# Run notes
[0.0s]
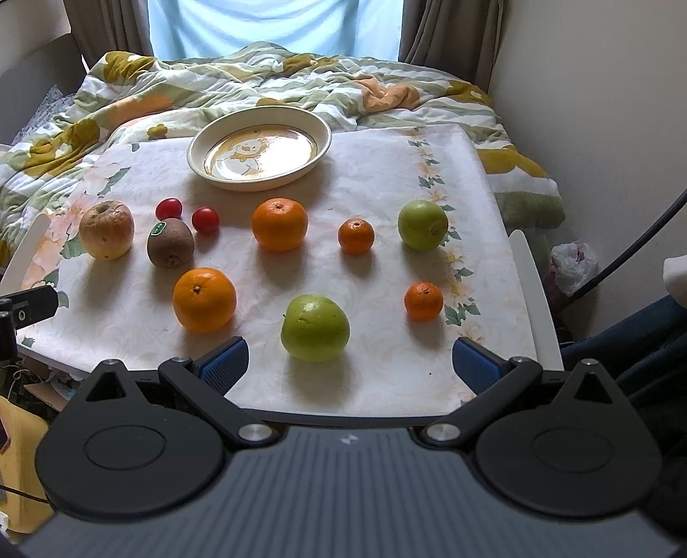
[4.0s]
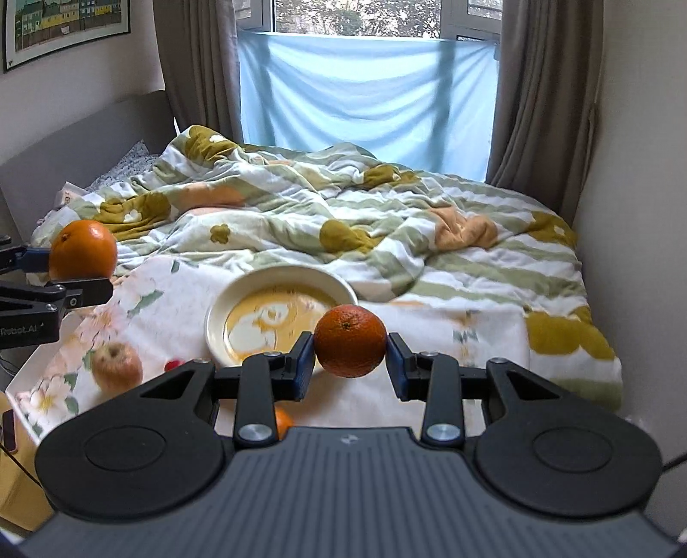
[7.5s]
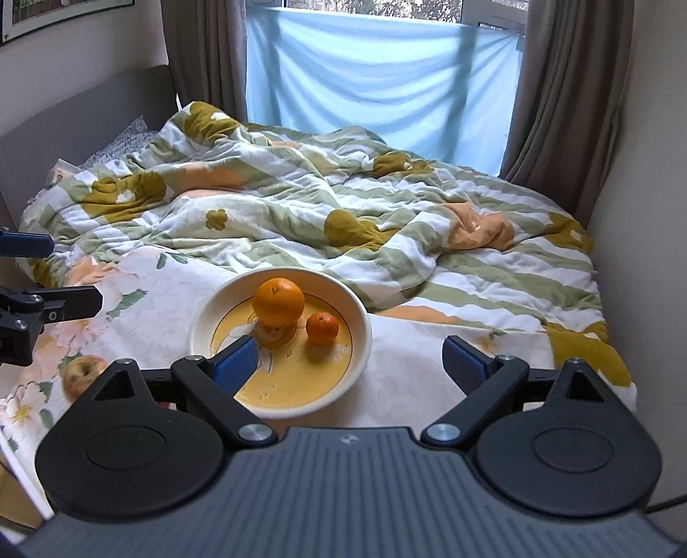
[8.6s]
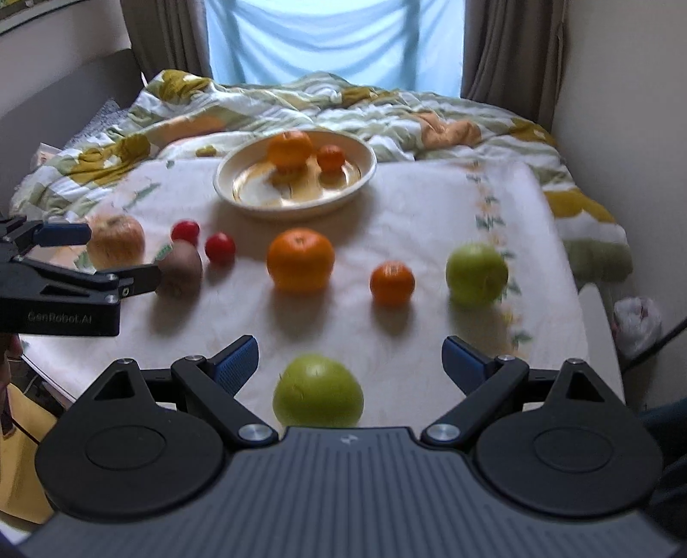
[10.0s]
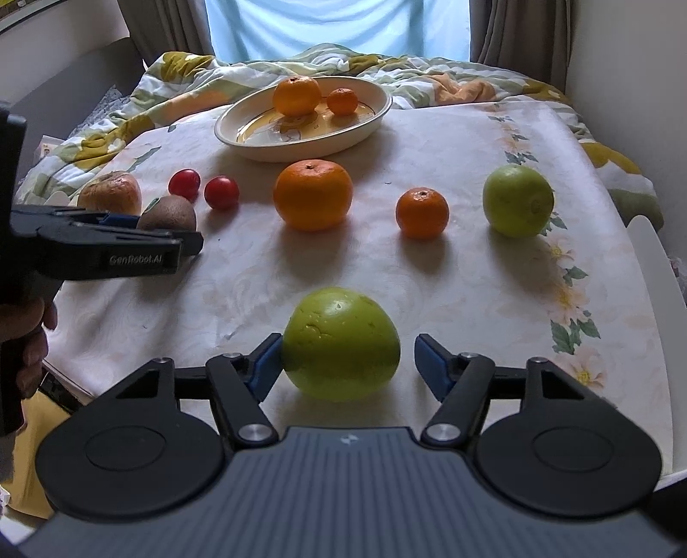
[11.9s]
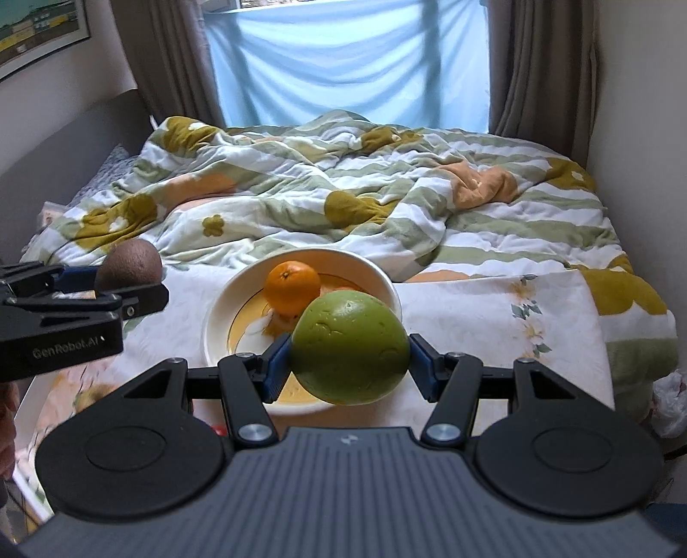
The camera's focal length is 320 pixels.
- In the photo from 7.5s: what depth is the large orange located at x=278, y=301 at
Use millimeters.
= 334
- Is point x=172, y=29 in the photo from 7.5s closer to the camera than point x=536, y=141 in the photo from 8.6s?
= No
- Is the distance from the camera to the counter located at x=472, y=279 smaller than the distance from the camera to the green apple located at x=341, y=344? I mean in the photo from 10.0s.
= No
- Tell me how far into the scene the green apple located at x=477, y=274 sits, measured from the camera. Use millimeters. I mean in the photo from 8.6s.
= 230
